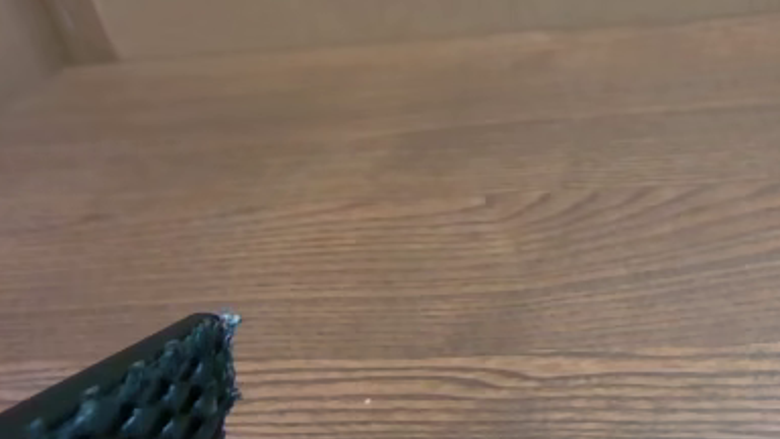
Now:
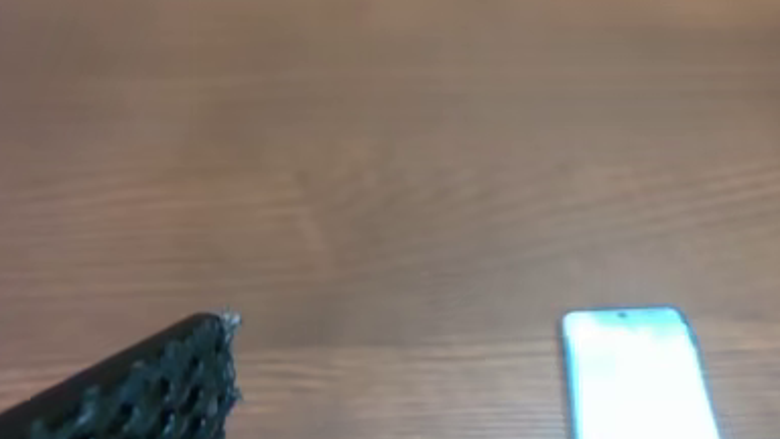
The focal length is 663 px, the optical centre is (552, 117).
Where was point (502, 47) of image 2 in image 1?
[698, 85]
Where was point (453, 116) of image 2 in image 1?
[651, 143]
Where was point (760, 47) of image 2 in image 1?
out of view
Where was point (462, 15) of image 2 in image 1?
[651, 64]
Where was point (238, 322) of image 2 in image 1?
[421, 324]
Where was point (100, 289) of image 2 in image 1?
[289, 296]
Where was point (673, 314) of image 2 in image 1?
out of view
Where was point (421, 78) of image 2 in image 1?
[613, 114]
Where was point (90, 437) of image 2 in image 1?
on the gripper
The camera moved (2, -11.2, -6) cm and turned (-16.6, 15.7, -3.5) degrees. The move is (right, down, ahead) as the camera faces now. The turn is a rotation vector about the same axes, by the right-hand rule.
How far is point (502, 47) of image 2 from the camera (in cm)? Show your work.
Same point in image 1: (698, 85)
Lens distortion: small
Corrected for the turn = (698, 85) rotated by (16.6, -15.7, 3.5) degrees = (524, -110)
Disparity in y = -110 - 47 = -157 px
Pixels from centre = -110 - 117 = -227 px
Depth = (focal length * move down - pixels from centre * move ahead) / disparity = (663 * (-11.2) - (-227) * (-6)) / (-157) = (-7425.6 - 1362) / (-157) = -8787.6 / (-157) = 56.0 cm
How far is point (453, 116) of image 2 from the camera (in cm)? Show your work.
Same point in image 1: (651, 143)
Lens distortion: small
Corrected for the turn = (651, 143) rotated by (16.6, -15.7, 3.5) degrees = (471, -53)
Disparity in y = -53 - 116 = -169 px
Pixels from centre = -53 - 117 = -170 px
Depth = (focal length * move down - pixels from centre * move ahead) / disparity = (663 * (-11.2) - (-170) * (-6)) / (-169) = (-7425.6 - 1020) / (-169) = -8445.6 / (-169) = 50.0 cm
